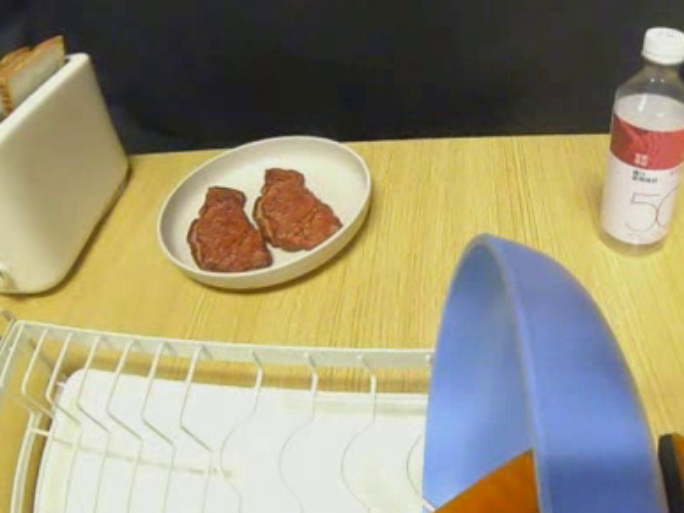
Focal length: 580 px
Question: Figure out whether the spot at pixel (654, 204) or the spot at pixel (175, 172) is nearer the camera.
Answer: spot at pixel (654, 204)

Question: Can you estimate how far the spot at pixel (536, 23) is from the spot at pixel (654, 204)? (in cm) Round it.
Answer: 30

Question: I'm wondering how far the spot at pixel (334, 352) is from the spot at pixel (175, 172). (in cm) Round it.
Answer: 39

